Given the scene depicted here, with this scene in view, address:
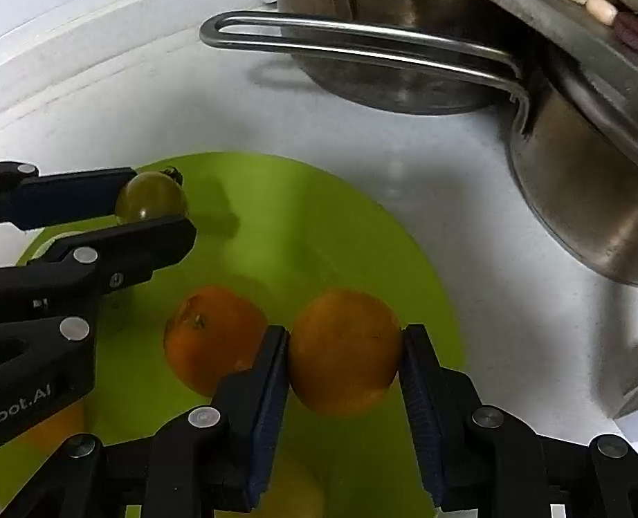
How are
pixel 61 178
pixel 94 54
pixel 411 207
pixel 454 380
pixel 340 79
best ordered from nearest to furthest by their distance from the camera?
1. pixel 454 380
2. pixel 61 178
3. pixel 411 207
4. pixel 340 79
5. pixel 94 54

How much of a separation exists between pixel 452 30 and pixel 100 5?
288 millimetres

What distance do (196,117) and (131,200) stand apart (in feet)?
0.46

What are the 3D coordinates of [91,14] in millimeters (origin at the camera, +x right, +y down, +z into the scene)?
(-196, -199, 278)

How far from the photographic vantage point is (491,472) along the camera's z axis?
65 mm

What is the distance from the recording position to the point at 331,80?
0.25 metres

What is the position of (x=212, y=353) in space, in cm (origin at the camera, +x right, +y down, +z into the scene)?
(-3.7, 3.3, 14.2)

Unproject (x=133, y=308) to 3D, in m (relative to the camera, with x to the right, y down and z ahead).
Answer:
(-0.086, 0.024, 0.185)

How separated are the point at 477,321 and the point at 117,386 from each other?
0.16 m

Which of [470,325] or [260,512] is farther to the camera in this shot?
[470,325]

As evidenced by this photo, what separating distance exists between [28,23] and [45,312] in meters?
0.33

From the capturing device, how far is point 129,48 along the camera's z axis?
314 millimetres

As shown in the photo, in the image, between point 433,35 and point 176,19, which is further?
point 176,19

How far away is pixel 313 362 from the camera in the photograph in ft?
0.34

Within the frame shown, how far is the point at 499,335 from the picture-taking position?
175mm

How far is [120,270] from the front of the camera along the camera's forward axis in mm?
116

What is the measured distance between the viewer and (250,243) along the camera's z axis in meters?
0.20

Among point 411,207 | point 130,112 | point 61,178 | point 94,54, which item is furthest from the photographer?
point 94,54

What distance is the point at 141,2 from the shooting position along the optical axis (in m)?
0.29

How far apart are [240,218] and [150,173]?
0.204 feet

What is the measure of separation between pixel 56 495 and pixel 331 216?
0.16 meters

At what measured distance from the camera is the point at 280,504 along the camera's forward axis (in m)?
0.11
